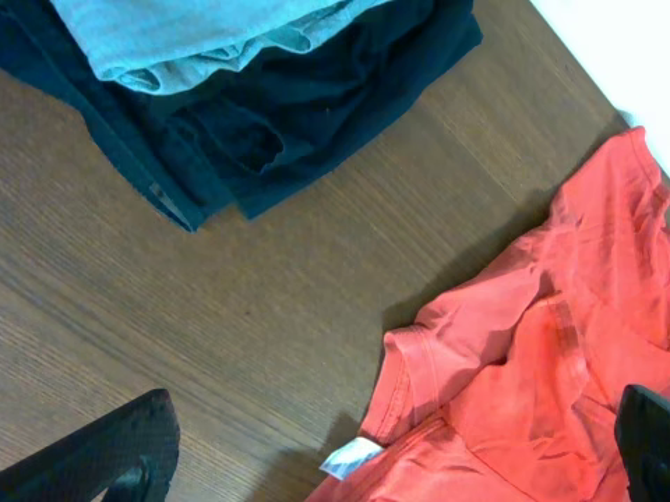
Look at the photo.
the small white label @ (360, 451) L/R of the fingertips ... left
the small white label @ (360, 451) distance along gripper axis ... 154 mm
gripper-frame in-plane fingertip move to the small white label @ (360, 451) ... left: 27 mm / down: 195 mm
